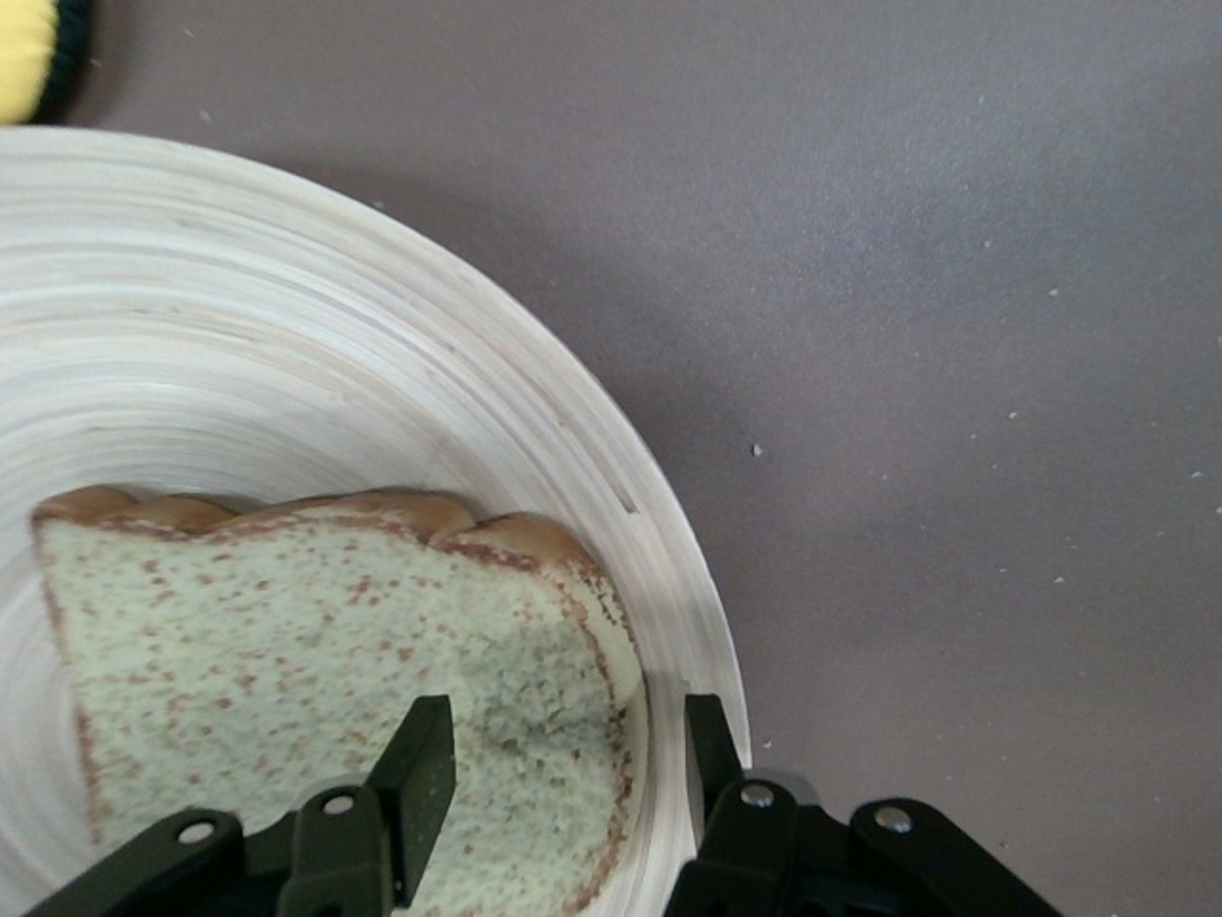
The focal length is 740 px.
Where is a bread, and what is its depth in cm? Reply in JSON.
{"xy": [252, 650], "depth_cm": 17.2}
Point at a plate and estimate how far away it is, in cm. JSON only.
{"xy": [226, 329], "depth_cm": 17.1}
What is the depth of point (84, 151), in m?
0.151
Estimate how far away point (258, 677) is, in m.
0.173
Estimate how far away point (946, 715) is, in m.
0.209
